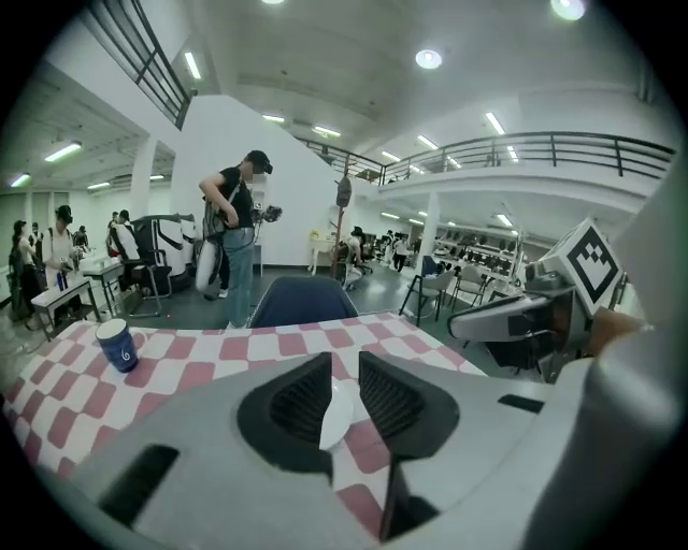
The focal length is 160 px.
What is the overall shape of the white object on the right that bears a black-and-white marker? A cube
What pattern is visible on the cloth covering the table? Pinkish-red and white checks
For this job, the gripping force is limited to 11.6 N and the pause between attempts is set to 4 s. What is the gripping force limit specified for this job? The gripping force limit for this job is 11.6 N.
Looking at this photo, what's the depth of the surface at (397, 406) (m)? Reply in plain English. 0.06 m.
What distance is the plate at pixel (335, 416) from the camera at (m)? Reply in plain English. Roughly 0.21 m.
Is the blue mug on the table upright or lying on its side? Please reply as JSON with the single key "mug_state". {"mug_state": "upright"}
